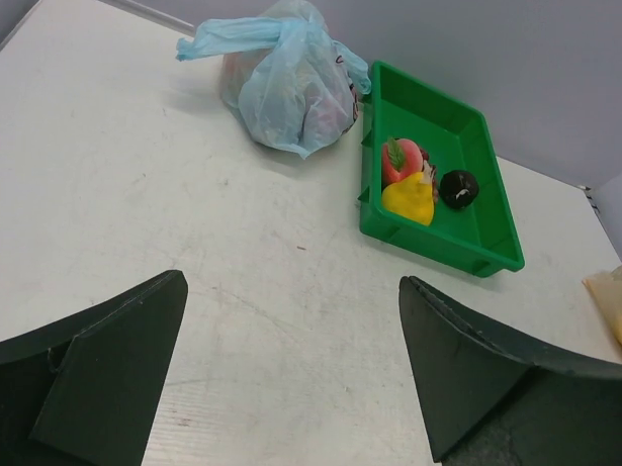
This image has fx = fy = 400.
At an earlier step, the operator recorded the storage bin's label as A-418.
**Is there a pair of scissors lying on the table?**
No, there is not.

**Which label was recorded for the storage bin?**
The recorded label was A-418.

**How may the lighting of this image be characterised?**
Fairly even and soft.

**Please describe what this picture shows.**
A gripper is positioned above a pale, scuffed table holding a knotted, translucent bluish plastic bag and a green bin that contains a red item, a yellow item and a dark round item.

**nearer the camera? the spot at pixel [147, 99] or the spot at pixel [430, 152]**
The spot at pixel [147, 99]

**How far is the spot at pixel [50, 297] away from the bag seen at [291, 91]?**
351 mm

